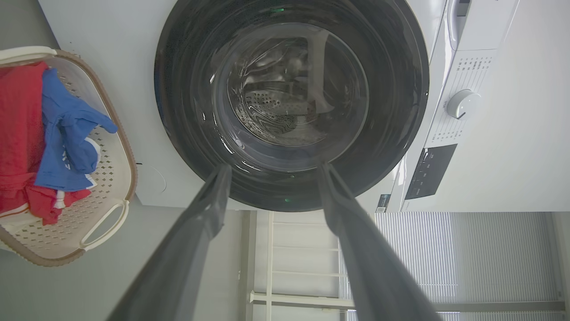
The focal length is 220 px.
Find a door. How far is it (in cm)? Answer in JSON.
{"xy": [401, 89], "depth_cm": 37.1}
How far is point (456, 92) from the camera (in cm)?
40.7
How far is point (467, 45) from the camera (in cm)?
36.2
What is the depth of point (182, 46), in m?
0.36
